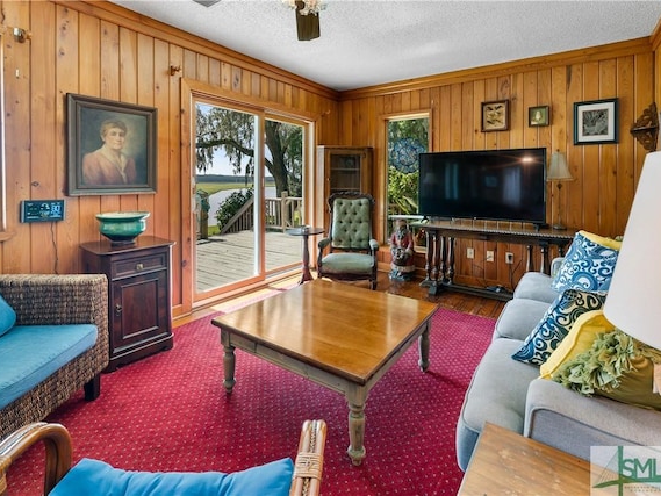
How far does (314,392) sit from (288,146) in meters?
3.54

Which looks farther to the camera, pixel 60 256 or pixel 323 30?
pixel 323 30

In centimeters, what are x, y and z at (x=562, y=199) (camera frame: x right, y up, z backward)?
(244, 51, -397)

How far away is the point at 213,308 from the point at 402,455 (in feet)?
8.46

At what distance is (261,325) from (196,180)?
2.11 metres

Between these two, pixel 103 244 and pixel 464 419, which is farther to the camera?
pixel 103 244

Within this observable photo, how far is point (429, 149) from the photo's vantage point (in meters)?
4.76

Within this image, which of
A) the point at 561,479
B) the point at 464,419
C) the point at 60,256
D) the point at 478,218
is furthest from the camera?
the point at 478,218

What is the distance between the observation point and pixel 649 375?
3.24 ft

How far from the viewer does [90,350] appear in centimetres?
213

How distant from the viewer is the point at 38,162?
260 centimetres

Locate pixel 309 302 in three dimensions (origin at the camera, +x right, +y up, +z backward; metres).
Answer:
(-0.14, -0.37, -2.57)

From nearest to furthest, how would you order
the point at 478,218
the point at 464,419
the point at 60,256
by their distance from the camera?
the point at 464,419, the point at 60,256, the point at 478,218

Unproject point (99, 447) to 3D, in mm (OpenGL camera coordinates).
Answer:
(-1082, -937, -1814)

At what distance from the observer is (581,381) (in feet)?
3.52

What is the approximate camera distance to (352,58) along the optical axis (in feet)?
13.1

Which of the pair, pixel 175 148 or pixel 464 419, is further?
pixel 175 148

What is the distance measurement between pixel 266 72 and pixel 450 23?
203 centimetres

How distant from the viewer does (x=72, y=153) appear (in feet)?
9.00

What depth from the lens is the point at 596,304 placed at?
1.49m

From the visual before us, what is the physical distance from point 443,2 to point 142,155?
2606mm

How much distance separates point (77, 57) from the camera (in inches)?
108

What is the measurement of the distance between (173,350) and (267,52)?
295 cm
